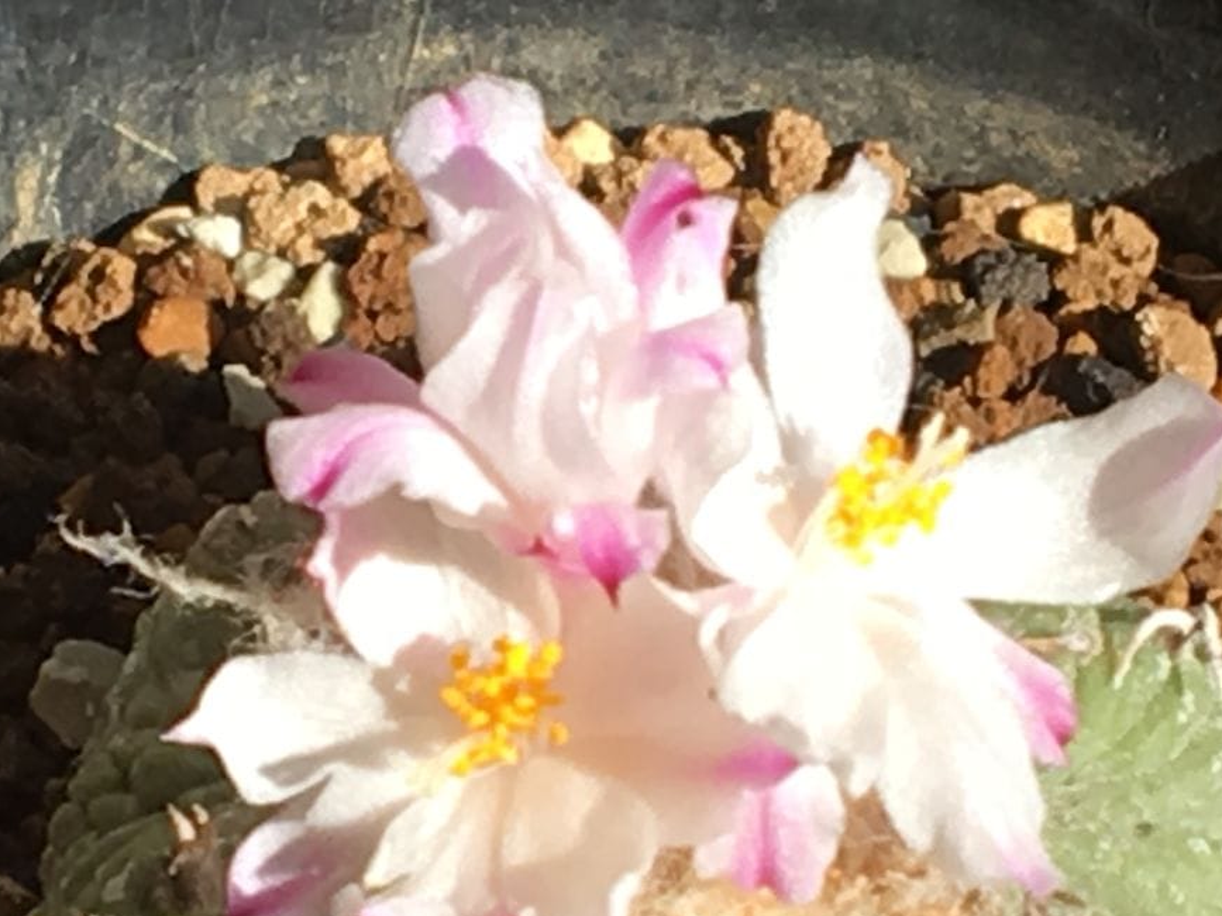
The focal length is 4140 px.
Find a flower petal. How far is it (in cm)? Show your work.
Location: (830, 323)
Edge pixels: (813, 496), (854, 161)
Size in the image = sqrt((854 - 813)**2 + (496 - 161)**2) = 337 px
Real size ~ 1.0 cm
Depth = focal length * real size / size in the image = 4140 * 1.0 / 337 = 12.3 cm
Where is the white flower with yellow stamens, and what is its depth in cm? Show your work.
Location: (912, 544)
Edge pixels: (795, 205), (1033, 889)
Size in the image = sqrt((1033 - 795)**2 + (889 - 205)**2) = 724 px
Real size ~ 2.2 cm
Depth = focal length * real size / size in the image = 4140 * 2.2 / 724 = 12.6 cm
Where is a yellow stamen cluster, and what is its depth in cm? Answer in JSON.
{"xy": [503, 702], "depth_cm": 12.2}
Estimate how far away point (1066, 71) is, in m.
0.200
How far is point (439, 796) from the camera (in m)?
0.125
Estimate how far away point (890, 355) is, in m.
0.128
